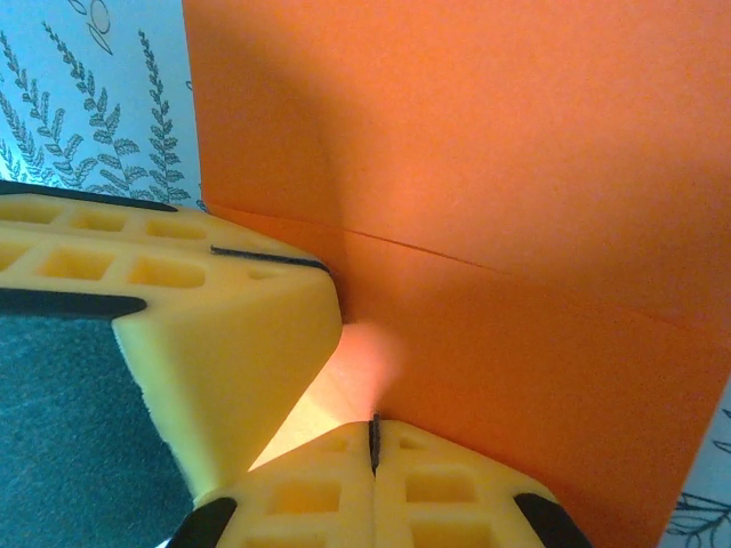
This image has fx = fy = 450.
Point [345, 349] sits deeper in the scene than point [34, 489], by 36 millimeters.
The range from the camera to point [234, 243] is 83 millimeters.
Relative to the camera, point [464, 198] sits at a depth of 66 millimeters.
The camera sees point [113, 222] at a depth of 83 millimeters.
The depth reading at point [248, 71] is 82 millimeters.
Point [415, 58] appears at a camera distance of 64 millimeters.
